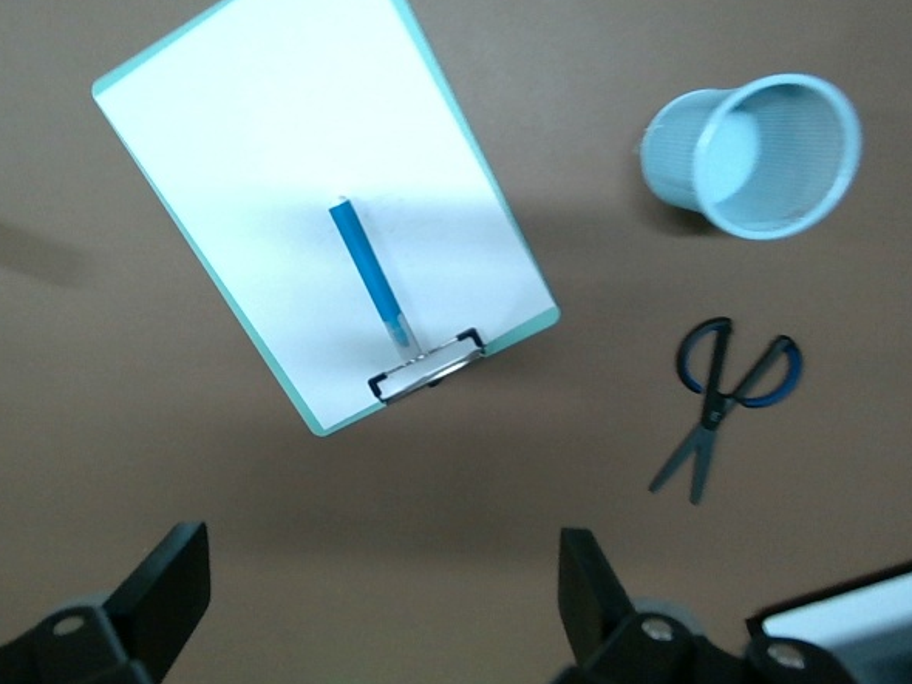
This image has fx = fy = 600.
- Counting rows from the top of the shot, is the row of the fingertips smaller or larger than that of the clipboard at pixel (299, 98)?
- Larger.
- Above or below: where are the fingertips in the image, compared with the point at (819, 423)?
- Below.
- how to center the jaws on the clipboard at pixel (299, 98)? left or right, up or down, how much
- Left 7.7 centimeters, up 18.8 centimeters.
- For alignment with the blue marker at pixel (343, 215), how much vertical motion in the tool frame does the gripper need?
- Up 10.7 centimeters.
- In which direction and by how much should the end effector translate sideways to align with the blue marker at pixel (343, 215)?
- Left 4.7 centimeters.
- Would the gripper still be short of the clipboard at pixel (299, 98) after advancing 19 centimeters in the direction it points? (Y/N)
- Y.
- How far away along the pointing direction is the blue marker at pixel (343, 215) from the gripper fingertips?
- 27.6 centimeters.
